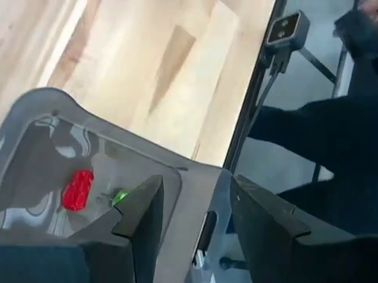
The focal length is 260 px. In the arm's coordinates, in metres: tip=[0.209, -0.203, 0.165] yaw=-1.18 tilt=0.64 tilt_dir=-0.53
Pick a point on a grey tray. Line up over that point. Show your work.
Grey tray: pixel (16, 149)
Spot straight below the gripper: (99, 166)
Gap right in the picture ≈ -0.072 m
Gap up in the picture ≈ 0.017 m
Picture right, in the arm's axes = (cos(yaw), sin(yaw)) = (cos(-1.18), sin(-1.18)) = (0.381, -0.925)
Picture up, in the arm's axes = (-sin(yaw), cos(yaw)) = (0.925, 0.381)
Move = gap right · picture right + gap up · picture up = -0.072 · (0.381, -0.925) + 0.017 · (0.925, 0.381) = (-0.012, 0.073) m
Goal = tip + move = (0.209, -0.203) + (-0.012, 0.073) = (0.197, -0.130) m
Length of the move = √((-0.012)² + 0.073²) = 0.074 m
Already lined up (within 0.02 m)? 0.074 ≥ 0.02, so no
